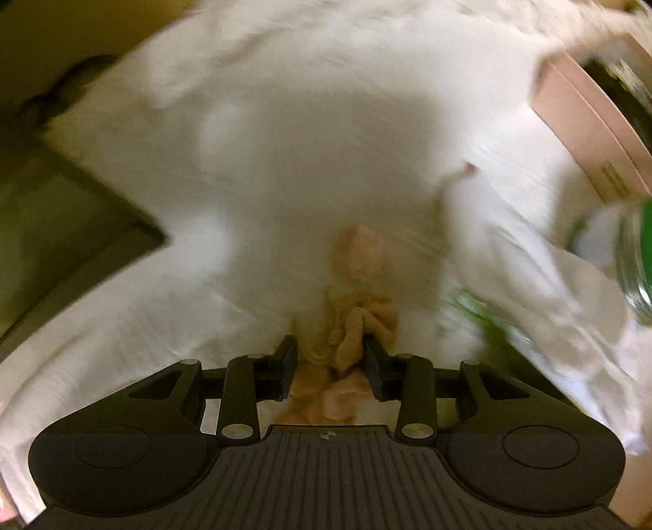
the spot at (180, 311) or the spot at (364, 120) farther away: The spot at (180, 311)
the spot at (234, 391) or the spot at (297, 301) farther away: The spot at (297, 301)
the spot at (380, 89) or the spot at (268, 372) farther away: The spot at (380, 89)
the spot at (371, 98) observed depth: 0.14 m
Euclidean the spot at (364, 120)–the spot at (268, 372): 0.13 m
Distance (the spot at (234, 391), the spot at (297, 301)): 0.10 m
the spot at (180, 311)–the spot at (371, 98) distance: 0.17 m
